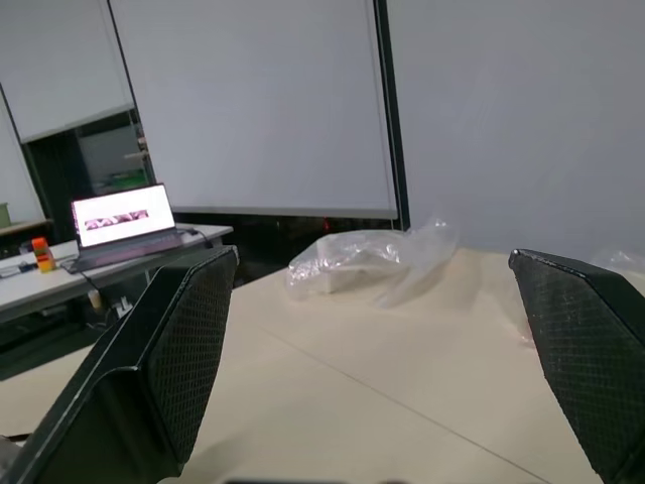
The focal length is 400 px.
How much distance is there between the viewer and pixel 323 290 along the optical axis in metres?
0.64

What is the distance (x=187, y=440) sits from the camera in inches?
2.78

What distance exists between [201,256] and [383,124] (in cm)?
97.4

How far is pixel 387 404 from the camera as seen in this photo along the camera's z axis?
1.189 ft

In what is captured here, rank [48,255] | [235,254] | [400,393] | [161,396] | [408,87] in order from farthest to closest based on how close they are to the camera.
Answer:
[48,255] > [408,87] > [400,393] > [235,254] > [161,396]

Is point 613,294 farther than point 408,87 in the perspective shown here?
No

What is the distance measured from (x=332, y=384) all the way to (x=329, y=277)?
0.23 m

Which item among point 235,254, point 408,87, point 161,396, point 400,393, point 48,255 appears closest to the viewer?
point 161,396

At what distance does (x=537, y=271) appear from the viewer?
0.09 metres

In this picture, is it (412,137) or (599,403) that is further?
(412,137)

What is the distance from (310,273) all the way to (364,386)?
26.7cm

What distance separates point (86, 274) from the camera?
122.5 centimetres

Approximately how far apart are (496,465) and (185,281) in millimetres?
294

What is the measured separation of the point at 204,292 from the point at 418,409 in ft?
1.06

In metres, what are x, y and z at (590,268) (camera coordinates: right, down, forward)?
(0.055, 0.005, 0.080)

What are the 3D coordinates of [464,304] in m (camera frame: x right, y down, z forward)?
(0.189, 0.080, 0.513)

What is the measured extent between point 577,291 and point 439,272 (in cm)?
54.6

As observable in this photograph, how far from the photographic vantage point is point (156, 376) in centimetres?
6.0

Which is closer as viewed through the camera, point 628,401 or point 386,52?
point 628,401

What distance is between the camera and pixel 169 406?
0.06 metres

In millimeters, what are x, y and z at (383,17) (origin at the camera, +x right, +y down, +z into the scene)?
(147, -499, 880)

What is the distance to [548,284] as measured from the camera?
0.09 metres

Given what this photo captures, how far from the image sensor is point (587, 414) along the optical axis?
7.3 cm
